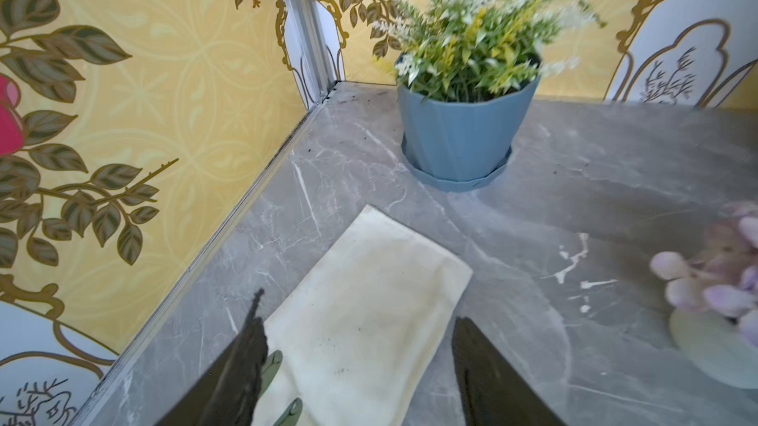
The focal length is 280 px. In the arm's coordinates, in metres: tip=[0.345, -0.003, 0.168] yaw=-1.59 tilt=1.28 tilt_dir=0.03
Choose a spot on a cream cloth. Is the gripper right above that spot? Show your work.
Cream cloth: pixel (357, 327)
Where the gripper would land: (388, 416)
Gap right in the picture: about -0.022 m
Gap up in the picture: about 0.058 m
Picture right, in the arm's axes = (cos(yaw), sin(yaw)) = (cos(-1.59), sin(-1.59)) = (-0.019, -1.000)
Picture up, in the arm's axes = (-sin(yaw), cos(yaw)) = (1.000, -0.019)
Move = gap right * picture right + gap up * picture up = -0.022 * (-0.019, -1.000) + 0.058 * (1.000, -0.019) = (0.058, 0.021) m
Goal = tip + move = (0.345, -0.003) + (0.058, 0.021) = (0.403, 0.018) m
Distance to move = sqrt(0.058^2 + 0.021^2) = 0.062 m
Lined up (within 0.02 m)? 0.062 >= 0.02, so no
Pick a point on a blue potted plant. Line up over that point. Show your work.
Blue potted plant: pixel (469, 67)
Where the gripper would land: (388, 416)
Gap right in the picture: about 0.092 m
Gap up in the picture: about 0.192 m
Picture right, in the arm's axes = (cos(yaw), sin(yaw)) = (cos(-1.59), sin(-1.59)) = (-0.019, -1.000)
Picture up, in the arm's axes = (-sin(yaw), cos(yaw)) = (1.000, -0.019)
Move = gap right * picture right + gap up * picture up = 0.092 * (-0.019, -1.000) + 0.192 * (1.000, -0.019) = (0.190, -0.096) m
Goal = tip + move = (0.345, -0.003) + (0.190, -0.096) = (0.535, -0.099) m
Distance to move = sqrt(0.190^2 + (-0.096)^2) = 0.213 m
Lined up already (within 0.02 m)? 0.213 >= 0.02, so no
